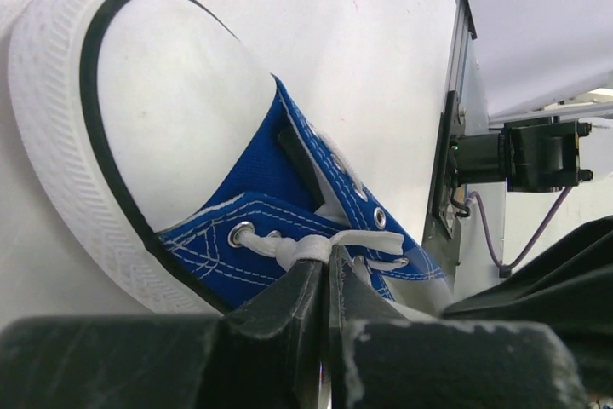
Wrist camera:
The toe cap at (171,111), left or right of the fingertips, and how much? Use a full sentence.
Measured sideways from the fingers, the position of the toe cap at (171,111) is 39 millimeters to the left.
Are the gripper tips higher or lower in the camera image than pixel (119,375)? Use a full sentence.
The gripper tips are higher in the camera image.
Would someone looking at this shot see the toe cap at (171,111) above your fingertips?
Yes.
